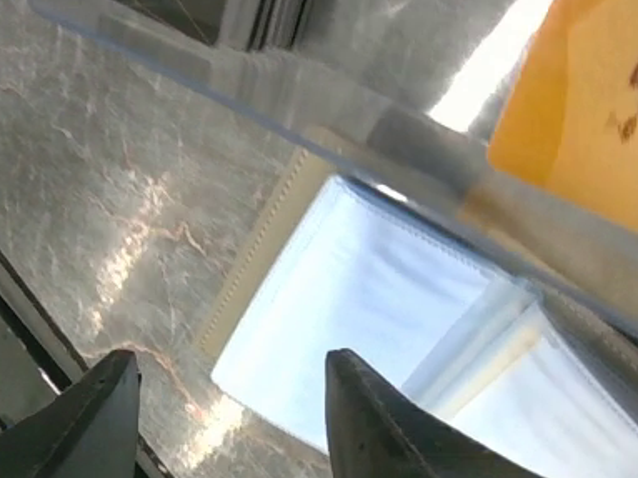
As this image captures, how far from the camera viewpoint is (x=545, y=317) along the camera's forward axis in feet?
0.668

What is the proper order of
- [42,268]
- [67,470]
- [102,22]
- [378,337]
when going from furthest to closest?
1. [42,268]
2. [102,22]
3. [378,337]
4. [67,470]

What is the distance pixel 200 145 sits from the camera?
0.897 ft

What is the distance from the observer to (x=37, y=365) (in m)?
0.376

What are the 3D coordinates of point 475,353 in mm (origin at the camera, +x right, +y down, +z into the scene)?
(45, 34, 214)

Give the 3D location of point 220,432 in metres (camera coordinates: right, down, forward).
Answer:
(-0.043, 0.084, 0.307)

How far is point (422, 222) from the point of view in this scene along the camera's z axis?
0.698 feet

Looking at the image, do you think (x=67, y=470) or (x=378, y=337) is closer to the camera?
(x=67, y=470)

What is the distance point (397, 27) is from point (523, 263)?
78 mm

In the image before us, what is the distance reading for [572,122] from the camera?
0.559 feet

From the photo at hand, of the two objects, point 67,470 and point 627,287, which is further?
point 627,287

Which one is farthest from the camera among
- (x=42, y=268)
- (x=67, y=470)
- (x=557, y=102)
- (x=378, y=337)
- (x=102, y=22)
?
(x=42, y=268)

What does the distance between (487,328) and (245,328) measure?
77mm

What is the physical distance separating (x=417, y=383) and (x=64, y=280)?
0.654 feet

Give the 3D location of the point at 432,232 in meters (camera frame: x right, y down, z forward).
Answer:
(0.032, -0.002, 0.211)

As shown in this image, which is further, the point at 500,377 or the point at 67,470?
the point at 500,377

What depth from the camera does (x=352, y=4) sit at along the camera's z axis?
0.738ft

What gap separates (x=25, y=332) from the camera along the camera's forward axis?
0.383 m

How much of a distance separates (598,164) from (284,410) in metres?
0.132

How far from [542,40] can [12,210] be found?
0.282 metres

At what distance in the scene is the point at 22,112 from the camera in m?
0.332

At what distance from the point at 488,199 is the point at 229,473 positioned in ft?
0.569

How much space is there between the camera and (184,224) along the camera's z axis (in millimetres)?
289
